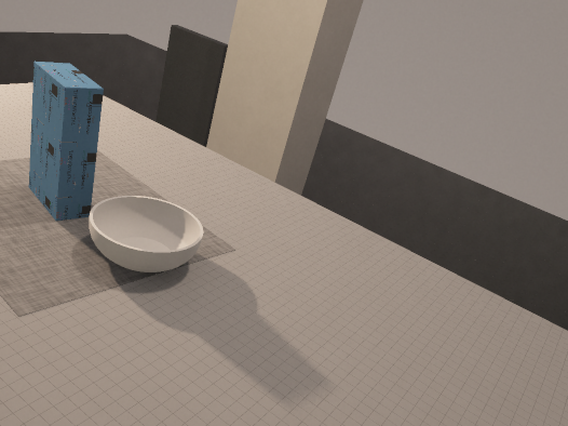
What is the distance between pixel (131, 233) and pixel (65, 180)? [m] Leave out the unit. 0.13
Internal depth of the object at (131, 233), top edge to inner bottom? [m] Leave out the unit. 0.05
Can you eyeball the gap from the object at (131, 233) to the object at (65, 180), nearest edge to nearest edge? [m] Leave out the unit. 0.05
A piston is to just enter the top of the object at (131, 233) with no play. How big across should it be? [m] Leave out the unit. 0.16
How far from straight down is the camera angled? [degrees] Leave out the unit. 66
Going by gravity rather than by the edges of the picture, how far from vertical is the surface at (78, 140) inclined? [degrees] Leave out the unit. 0
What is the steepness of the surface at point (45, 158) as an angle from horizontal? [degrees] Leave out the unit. 90
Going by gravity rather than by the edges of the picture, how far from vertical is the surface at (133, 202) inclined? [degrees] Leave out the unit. 8
